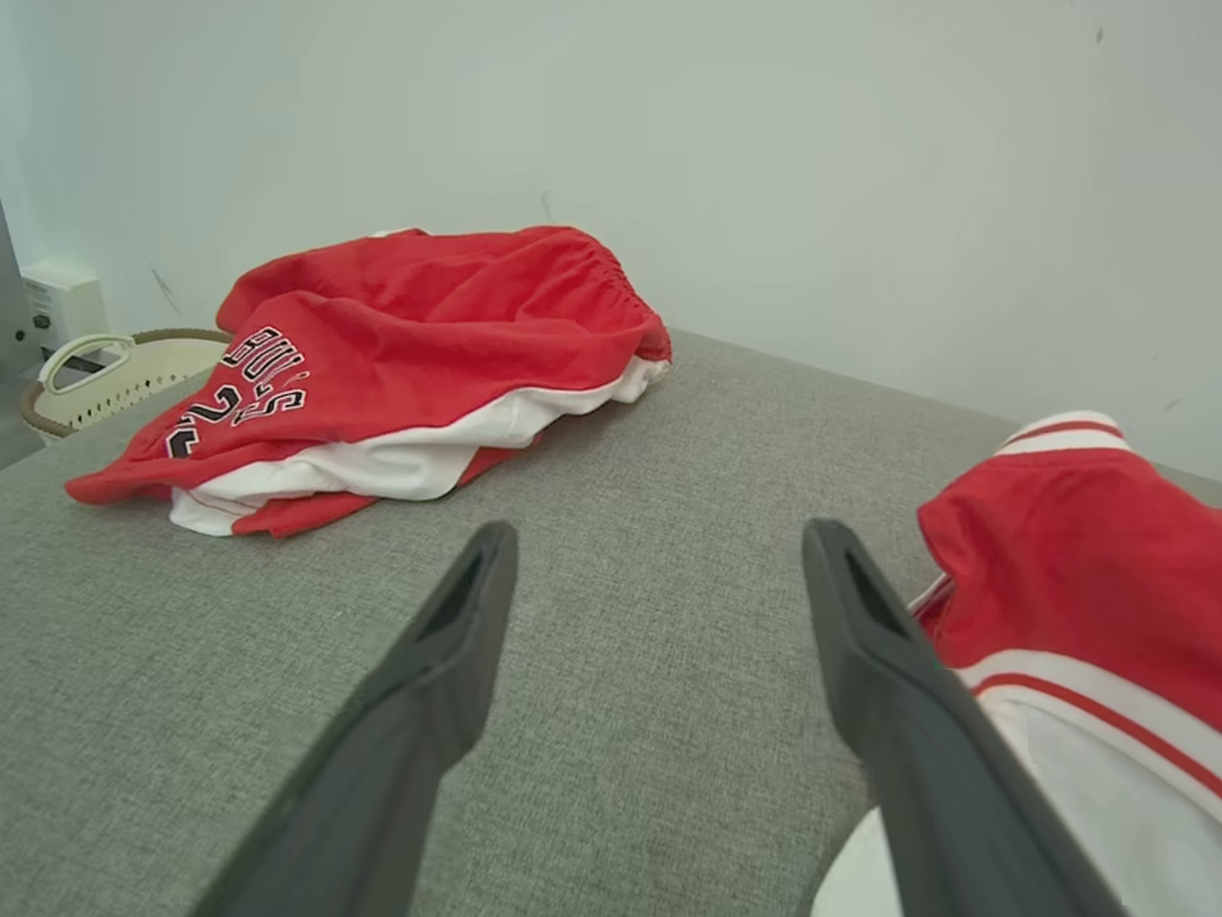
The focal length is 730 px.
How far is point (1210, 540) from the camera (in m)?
0.171
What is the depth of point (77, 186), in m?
0.724
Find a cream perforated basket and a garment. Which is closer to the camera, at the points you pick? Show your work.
Cream perforated basket: pixel (170, 355), depth ~ 74.2 cm
Garment: pixel (424, 343), depth ~ 28.4 cm
Comparison: 28.4 < 74.2
Answer: garment
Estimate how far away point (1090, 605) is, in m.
0.179
